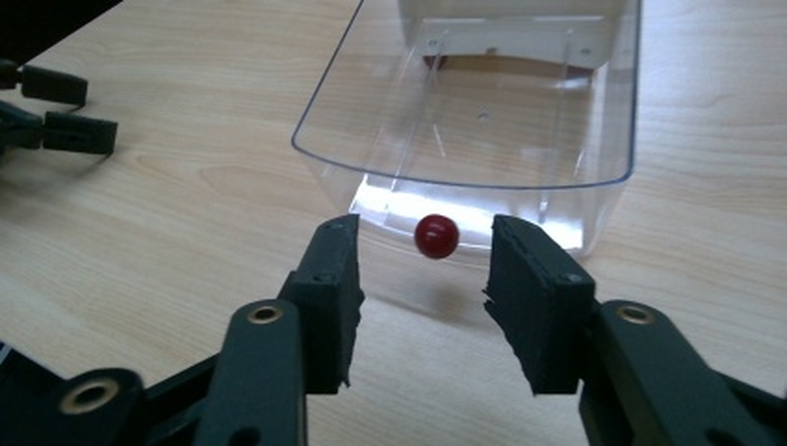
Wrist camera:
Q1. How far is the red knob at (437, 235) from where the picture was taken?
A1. 0.15 m

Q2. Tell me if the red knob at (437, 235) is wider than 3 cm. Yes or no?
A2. no

